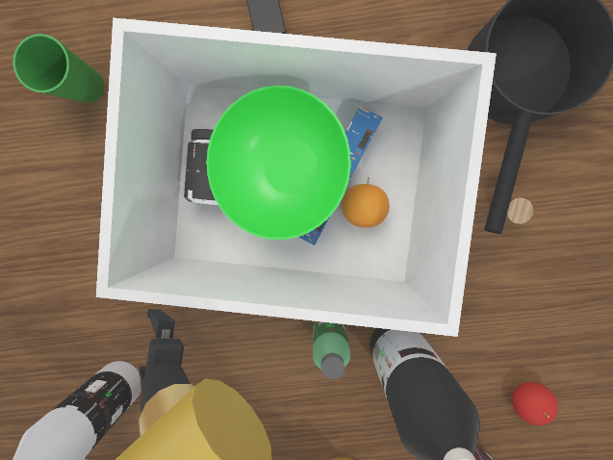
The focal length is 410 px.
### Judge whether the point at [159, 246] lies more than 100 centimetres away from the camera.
No

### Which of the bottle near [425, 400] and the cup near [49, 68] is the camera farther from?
cup

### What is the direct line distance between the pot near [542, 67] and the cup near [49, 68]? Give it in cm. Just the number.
73.7

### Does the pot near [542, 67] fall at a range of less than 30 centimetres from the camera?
No

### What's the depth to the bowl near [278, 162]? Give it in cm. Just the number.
58.7

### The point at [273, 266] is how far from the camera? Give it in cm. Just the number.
66.8

